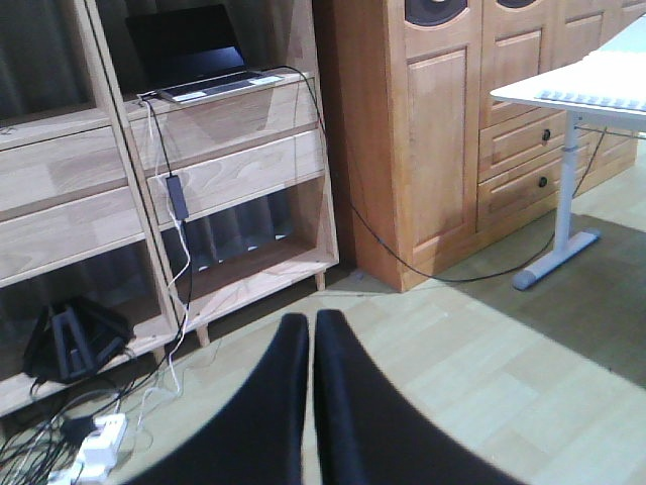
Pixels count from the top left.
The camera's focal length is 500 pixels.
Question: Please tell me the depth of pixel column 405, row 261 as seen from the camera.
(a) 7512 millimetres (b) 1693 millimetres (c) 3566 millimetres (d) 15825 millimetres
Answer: b

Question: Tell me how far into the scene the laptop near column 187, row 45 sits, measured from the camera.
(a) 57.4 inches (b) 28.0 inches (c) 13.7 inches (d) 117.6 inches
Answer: a

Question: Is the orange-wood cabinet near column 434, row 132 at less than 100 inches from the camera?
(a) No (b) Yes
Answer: b

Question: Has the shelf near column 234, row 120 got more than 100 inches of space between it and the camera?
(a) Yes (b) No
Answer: b

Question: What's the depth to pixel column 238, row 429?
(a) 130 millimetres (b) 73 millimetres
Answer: b

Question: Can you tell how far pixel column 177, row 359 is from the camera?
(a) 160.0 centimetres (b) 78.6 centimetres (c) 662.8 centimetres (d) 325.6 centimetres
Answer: a

